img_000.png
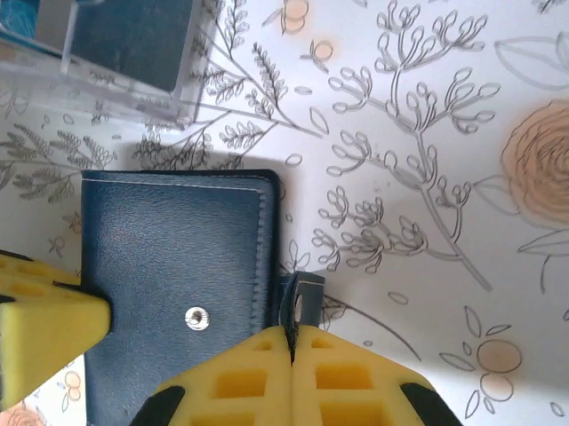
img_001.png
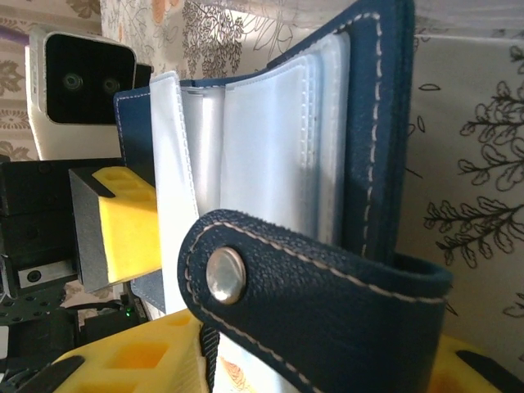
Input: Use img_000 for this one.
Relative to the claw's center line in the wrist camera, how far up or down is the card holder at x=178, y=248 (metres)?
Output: up by 0.007
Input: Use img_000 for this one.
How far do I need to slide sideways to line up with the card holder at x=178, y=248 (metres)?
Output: left by 0.040
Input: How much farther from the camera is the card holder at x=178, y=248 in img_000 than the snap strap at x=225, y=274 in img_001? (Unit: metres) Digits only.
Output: 0.069
